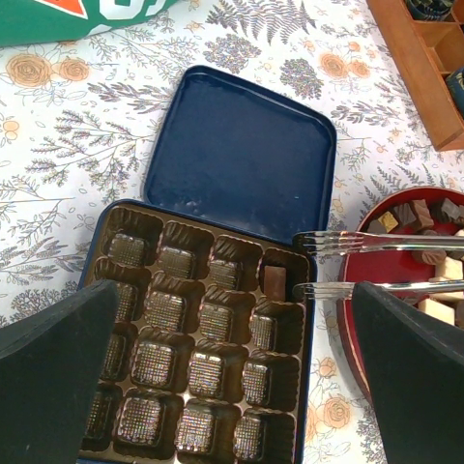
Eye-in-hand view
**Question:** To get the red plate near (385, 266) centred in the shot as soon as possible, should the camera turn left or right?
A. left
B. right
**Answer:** B

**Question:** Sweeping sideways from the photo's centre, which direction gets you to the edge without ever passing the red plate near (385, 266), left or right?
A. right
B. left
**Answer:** B

